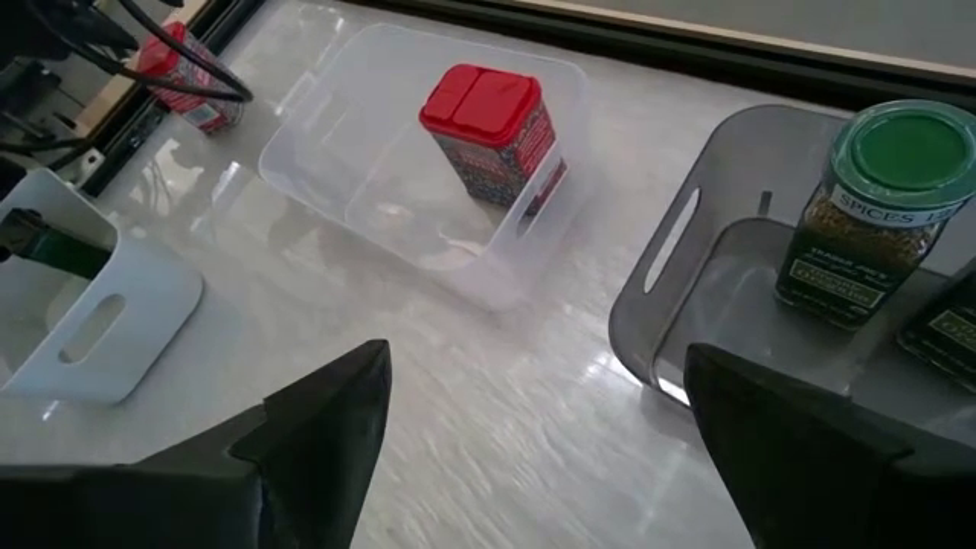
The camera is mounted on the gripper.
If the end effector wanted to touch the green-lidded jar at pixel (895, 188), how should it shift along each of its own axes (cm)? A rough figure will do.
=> 12 right, 3 up, 6 forward
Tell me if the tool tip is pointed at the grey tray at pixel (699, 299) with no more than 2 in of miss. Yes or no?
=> No.
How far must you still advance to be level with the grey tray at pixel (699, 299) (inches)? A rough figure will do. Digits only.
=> 6
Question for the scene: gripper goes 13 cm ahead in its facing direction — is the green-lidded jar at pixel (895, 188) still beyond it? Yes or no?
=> No.
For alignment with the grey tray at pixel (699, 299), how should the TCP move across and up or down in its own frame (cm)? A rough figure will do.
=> 10 right, 5 down
